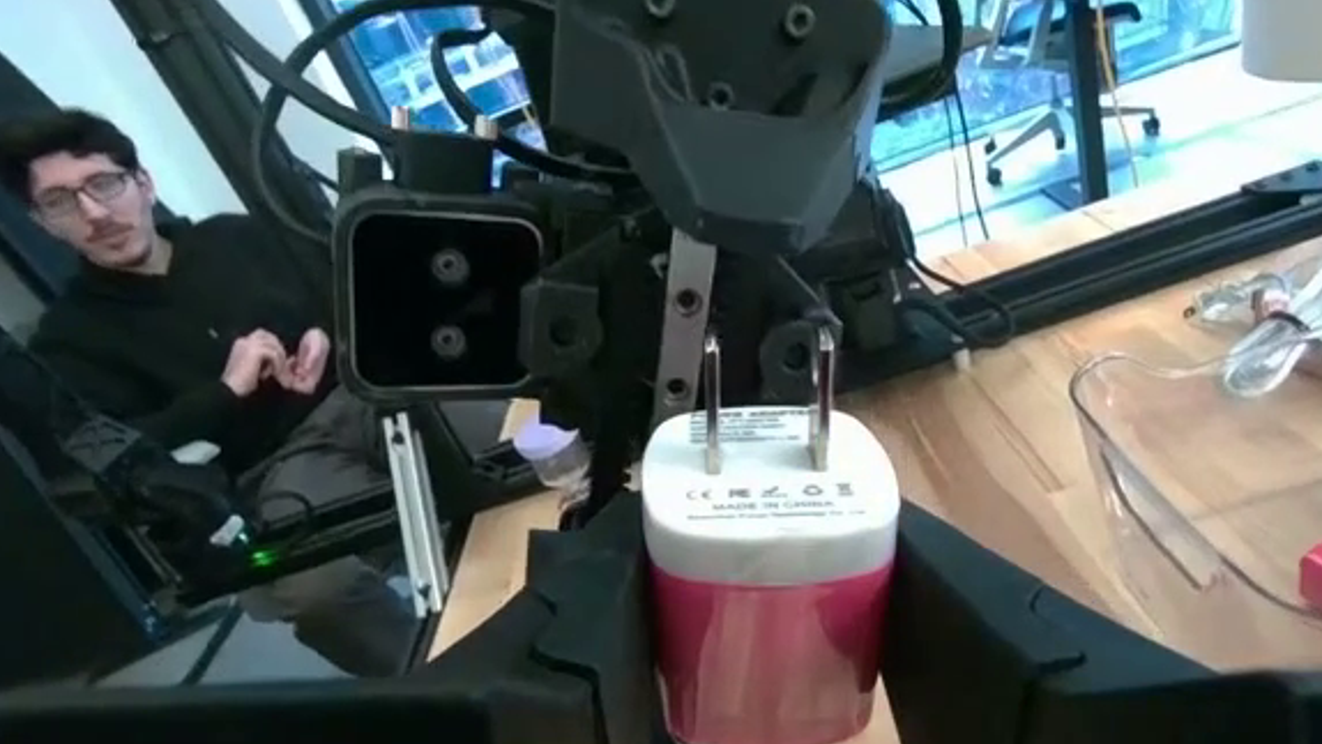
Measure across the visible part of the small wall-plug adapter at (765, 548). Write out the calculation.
Real span ≈ 2.9 cm
Edge pixels: (651, 559), (896, 536)
Apparent span = sqrt((896 - 651)^2 + (559 - 536)^2) = 246 px
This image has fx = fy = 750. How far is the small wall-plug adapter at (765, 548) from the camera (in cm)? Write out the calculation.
Depth = focal length * real span / apparent span = 750 * 2.9 / 246 = 8.8 cm
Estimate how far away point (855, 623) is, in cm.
8.8
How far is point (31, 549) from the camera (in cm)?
205.5
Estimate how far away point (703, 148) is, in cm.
11.6
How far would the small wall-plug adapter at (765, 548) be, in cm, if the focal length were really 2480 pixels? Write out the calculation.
Depth = focal length * real span / apparent span = 2480 * 2.9 / 246 = 29.2 cm
